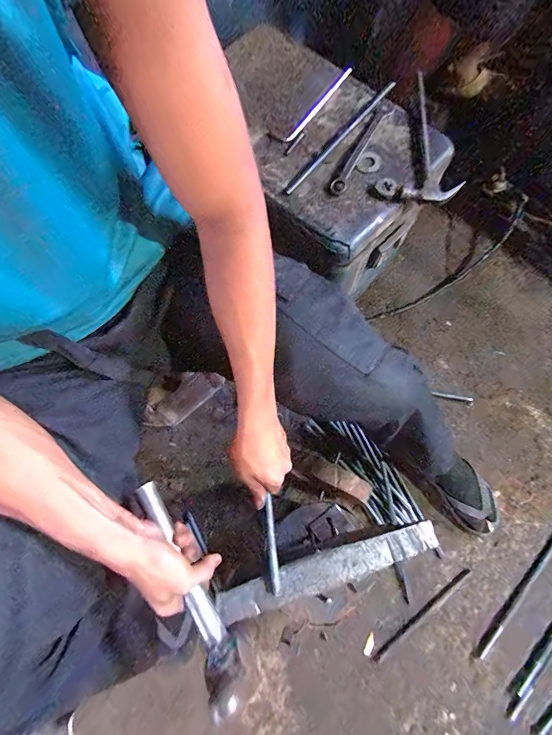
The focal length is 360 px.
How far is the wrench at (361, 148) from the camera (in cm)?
64.1
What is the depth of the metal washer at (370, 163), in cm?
64.5
